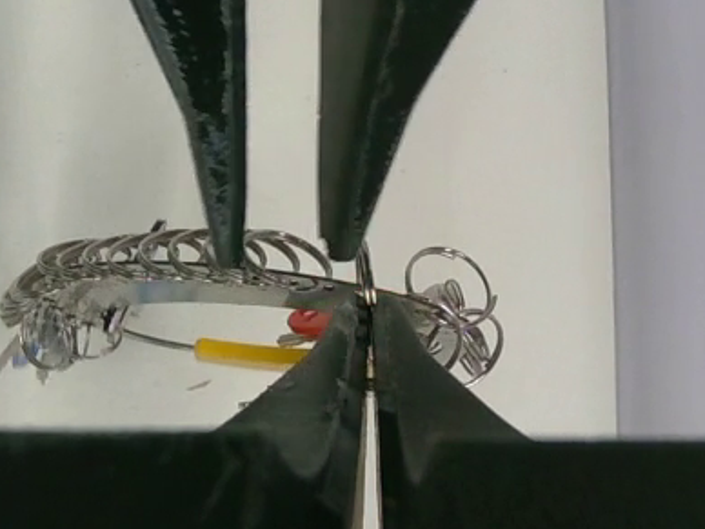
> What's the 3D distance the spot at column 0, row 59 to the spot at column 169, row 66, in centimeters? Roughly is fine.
31
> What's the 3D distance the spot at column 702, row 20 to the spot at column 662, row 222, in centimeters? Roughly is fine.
21
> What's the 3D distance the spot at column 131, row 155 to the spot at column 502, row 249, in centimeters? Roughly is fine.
33
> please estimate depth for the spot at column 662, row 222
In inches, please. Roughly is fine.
28
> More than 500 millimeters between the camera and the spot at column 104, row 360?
No.
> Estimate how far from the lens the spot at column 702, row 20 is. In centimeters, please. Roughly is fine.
68
